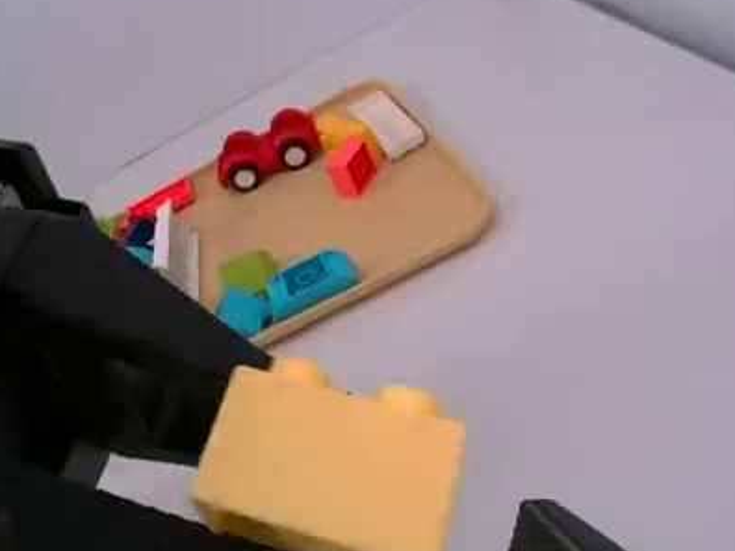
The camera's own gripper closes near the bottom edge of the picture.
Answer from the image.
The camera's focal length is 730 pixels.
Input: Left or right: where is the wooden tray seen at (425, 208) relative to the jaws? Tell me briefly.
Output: Looks like right.
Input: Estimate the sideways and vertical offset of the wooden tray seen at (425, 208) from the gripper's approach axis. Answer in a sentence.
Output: It's 11.4 centimetres right and 10.7 centimetres down in the gripper's frame.
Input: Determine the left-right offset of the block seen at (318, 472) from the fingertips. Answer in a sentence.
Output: It's 0.7 centimetres right.
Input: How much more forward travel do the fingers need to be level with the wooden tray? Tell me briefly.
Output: About 41.2 centimetres along the axis.
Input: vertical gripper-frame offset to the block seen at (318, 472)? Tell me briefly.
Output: 0.9 centimetres up in the tool frame.
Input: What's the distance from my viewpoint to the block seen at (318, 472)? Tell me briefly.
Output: 9.4 centimetres.
